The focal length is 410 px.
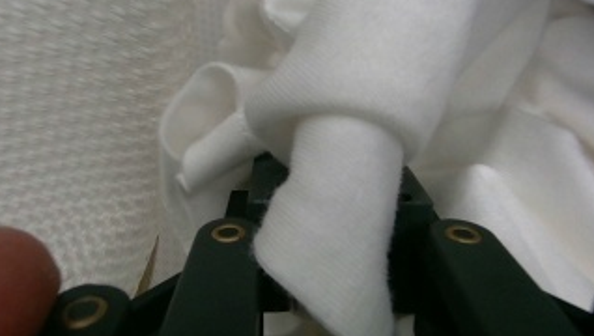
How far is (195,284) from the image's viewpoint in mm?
61

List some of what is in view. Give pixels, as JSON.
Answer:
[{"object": "cloth", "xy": [335, 208]}]

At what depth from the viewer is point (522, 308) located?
60mm

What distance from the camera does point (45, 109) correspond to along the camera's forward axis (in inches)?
6.63

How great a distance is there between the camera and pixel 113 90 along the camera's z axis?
0.571 feet

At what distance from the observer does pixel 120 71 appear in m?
0.176

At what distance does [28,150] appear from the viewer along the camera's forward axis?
0.541 feet

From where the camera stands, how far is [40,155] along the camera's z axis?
165 millimetres
